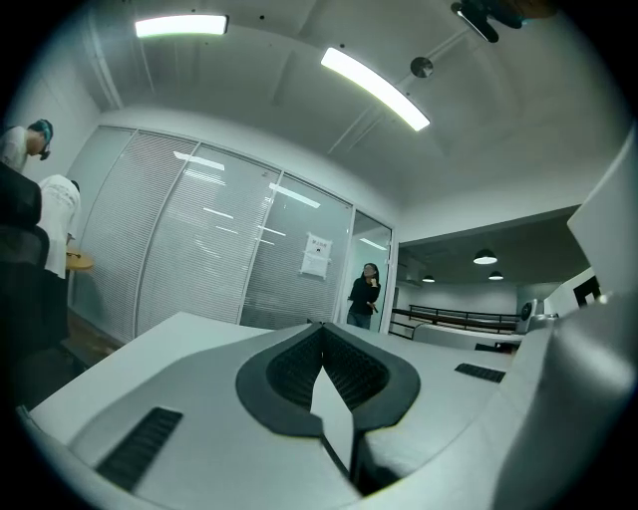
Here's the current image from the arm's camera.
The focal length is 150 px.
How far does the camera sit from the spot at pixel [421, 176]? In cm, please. 235.4 centimetres
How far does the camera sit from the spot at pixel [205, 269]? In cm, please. 124.4 centimetres
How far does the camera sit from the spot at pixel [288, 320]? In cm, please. 156.5 centimetres
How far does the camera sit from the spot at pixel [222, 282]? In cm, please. 130.7 centimetres
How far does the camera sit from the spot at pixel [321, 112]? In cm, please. 182.3 centimetres
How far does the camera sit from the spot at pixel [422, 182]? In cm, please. 232.4 centimetres
